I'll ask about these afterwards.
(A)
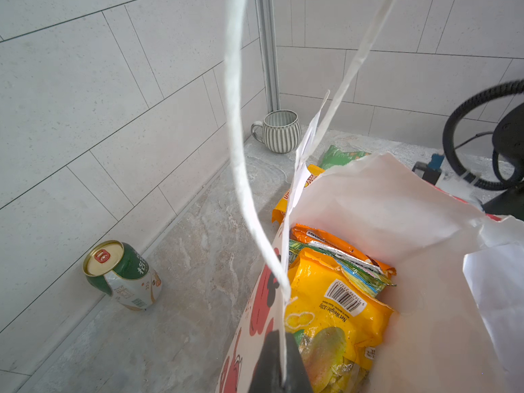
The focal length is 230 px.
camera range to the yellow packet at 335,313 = 241 millimeters
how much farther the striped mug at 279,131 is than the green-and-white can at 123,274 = 269 millimeters
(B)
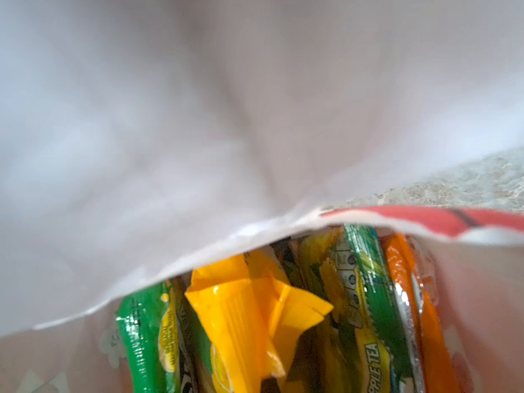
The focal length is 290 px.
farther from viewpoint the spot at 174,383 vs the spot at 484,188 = the spot at 484,188
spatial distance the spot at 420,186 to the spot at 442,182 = 24 millimeters
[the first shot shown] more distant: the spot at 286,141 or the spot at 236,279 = the spot at 286,141
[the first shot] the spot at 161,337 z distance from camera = 352 millimeters
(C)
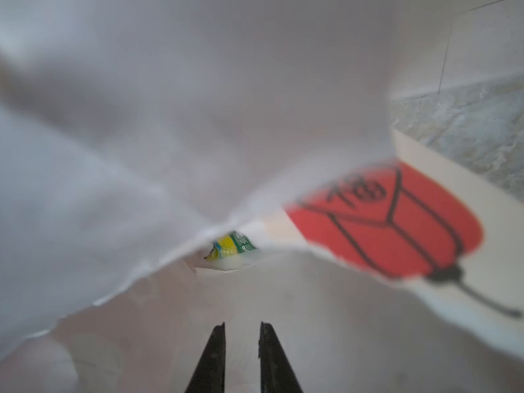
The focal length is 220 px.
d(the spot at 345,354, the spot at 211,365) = 159 millimeters
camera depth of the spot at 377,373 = 166 millimeters
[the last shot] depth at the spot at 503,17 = 286 millimeters
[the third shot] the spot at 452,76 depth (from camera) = 334 millimeters
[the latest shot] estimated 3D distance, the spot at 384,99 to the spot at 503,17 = 123 millimeters
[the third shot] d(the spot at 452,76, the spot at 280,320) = 373 millimeters
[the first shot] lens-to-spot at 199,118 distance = 545 millimeters
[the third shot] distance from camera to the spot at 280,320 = 211 millimeters
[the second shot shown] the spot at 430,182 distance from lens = 321 millimeters
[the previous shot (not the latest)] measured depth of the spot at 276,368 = 92 millimeters
